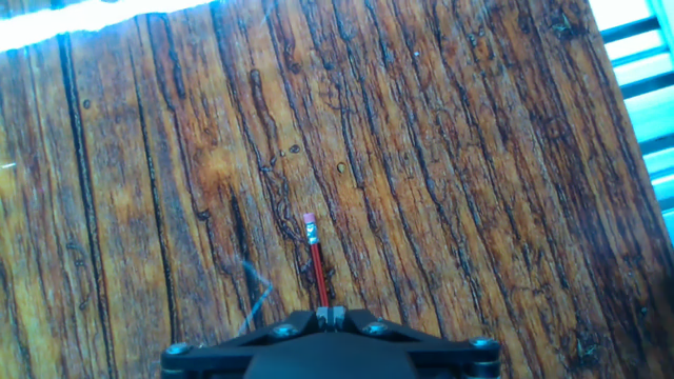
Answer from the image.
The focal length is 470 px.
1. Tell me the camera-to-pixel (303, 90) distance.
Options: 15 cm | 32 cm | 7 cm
32 cm
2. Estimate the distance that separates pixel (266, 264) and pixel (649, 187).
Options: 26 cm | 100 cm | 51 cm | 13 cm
26 cm
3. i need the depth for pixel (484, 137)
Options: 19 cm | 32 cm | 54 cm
32 cm
